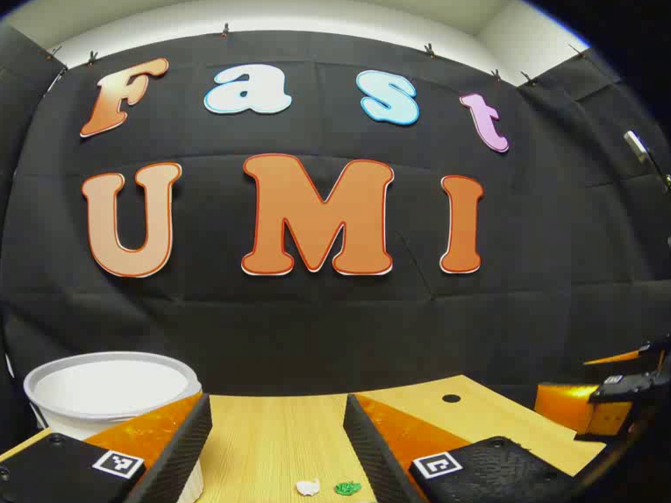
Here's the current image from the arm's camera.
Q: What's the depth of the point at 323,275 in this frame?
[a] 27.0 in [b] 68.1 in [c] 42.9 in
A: [a] 27.0 in
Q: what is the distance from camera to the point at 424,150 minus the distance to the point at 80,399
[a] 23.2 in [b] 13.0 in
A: [a] 23.2 in
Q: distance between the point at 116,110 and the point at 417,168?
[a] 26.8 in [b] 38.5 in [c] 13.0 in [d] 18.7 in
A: [b] 38.5 in
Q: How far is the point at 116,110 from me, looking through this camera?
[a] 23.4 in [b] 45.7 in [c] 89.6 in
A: [a] 23.4 in
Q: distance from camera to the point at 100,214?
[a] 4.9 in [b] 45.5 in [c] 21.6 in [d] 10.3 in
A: [c] 21.6 in
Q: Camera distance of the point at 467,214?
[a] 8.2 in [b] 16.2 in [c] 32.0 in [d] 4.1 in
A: [c] 32.0 in
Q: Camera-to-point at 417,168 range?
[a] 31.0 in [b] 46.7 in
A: [a] 31.0 in
